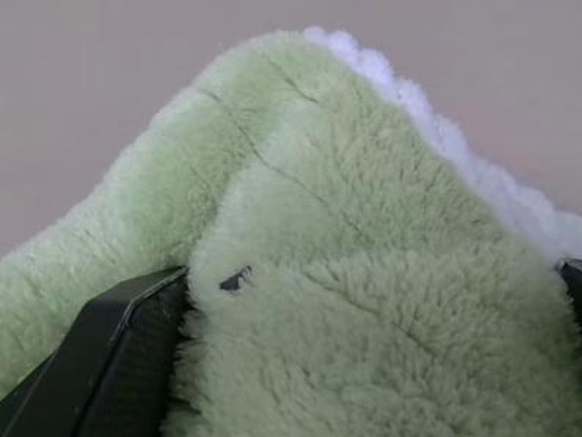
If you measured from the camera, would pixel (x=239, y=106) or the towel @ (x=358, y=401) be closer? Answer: the towel @ (x=358, y=401)
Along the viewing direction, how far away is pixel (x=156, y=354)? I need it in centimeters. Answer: 7.7 centimetres
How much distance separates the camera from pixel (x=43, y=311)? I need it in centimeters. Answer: 9.0 centimetres
